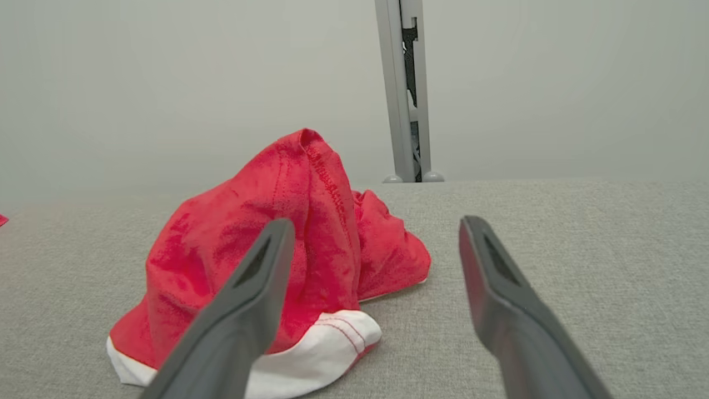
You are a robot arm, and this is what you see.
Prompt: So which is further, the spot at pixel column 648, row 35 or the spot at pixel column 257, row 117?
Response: spot at pixel column 257, row 117

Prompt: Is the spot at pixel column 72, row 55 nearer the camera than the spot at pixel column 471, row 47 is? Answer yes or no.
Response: No

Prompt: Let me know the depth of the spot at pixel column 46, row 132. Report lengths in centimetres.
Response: 81.7

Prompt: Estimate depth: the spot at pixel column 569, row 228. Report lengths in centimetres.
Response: 32.9

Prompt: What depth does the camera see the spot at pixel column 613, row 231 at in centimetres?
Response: 31.9

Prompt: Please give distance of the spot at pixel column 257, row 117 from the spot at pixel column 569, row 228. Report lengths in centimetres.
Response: 55.5

